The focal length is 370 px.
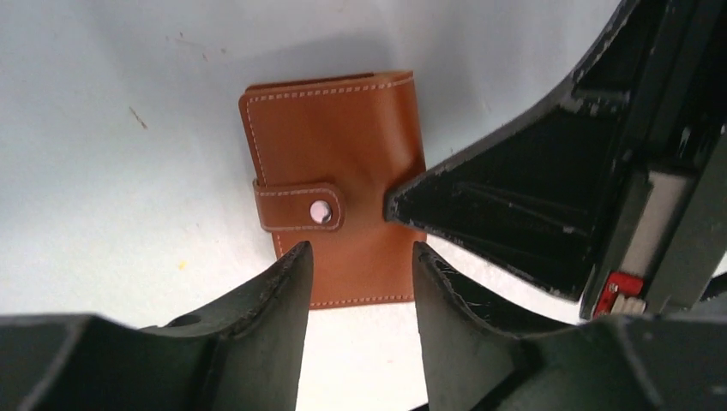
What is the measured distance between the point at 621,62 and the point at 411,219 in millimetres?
90

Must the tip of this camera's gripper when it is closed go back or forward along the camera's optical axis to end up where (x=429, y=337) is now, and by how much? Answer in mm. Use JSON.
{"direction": "back", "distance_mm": 49}

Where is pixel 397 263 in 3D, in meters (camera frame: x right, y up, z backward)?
(0.015, -0.027, -0.177)

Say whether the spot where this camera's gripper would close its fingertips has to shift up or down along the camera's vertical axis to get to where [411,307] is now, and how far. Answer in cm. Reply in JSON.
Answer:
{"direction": "down", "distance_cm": 4.3}

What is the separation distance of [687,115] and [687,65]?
12 mm

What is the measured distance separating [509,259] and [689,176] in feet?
0.198

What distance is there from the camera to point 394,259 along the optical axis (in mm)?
176

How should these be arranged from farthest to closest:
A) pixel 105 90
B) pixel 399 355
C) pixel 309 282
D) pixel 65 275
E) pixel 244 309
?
pixel 399 355 → pixel 65 275 → pixel 105 90 → pixel 309 282 → pixel 244 309

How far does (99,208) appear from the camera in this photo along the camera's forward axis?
0.563 ft

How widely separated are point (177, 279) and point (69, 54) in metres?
0.111

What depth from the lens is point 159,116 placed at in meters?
0.161

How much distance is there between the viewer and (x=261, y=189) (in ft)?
0.512

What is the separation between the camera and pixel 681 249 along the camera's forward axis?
9.1cm

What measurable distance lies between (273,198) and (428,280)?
0.080 m

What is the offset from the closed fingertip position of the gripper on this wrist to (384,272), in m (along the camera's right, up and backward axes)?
(0.011, -0.014, -0.028)

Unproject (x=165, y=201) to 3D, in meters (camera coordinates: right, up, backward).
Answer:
(-0.095, 0.003, -0.175)

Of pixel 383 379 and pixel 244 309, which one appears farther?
pixel 383 379

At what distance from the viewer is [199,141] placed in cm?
16.8

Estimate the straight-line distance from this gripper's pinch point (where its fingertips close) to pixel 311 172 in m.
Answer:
0.039

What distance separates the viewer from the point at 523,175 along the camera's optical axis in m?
0.126

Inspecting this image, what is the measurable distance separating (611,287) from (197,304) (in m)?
0.189

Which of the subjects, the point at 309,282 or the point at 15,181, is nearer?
the point at 309,282

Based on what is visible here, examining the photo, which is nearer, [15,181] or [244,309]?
[244,309]

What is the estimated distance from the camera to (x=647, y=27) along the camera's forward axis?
91 mm

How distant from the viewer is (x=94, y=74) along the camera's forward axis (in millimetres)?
151

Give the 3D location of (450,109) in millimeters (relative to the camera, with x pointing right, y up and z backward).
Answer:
(42, 48, -180)

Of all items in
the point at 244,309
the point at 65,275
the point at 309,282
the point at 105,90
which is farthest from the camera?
the point at 65,275
